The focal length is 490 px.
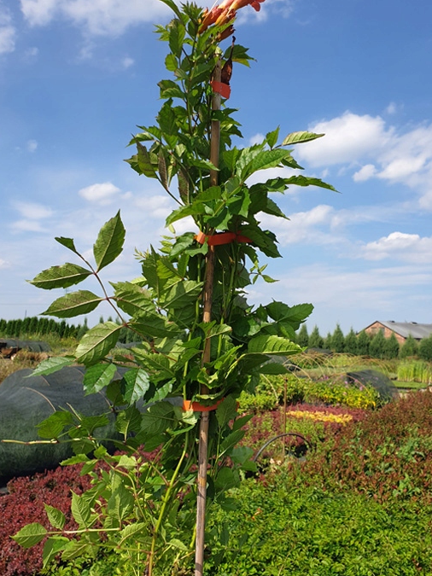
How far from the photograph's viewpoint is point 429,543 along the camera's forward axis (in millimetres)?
3141

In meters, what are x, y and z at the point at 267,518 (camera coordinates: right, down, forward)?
(0.37, 1.63, 3.49)

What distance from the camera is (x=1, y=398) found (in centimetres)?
543

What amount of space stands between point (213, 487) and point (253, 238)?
2.49 ft

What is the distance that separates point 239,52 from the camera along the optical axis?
1.55 meters

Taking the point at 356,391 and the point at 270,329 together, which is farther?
the point at 356,391

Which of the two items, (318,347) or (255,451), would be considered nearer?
(255,451)

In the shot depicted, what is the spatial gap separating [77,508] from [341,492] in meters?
3.27

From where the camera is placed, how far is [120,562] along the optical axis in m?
2.86

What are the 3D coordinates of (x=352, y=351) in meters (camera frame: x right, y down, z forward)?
(7.26, 3.36, 26.06)

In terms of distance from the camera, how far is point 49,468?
4965mm

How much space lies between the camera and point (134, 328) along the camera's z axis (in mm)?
1265

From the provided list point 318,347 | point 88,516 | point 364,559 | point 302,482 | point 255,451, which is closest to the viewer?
point 88,516

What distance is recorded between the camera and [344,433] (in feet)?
18.6

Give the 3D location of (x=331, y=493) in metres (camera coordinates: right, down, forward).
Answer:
(0.97, 1.72, 4.11)

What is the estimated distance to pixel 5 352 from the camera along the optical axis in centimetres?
1511

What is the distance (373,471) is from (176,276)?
403cm

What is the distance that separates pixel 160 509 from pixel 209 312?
604 millimetres

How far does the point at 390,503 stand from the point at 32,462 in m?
3.27

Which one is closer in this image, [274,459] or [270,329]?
[270,329]

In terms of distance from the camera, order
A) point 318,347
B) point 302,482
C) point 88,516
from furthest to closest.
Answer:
point 318,347
point 302,482
point 88,516

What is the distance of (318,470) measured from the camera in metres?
4.52

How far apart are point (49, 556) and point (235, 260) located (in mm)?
1034
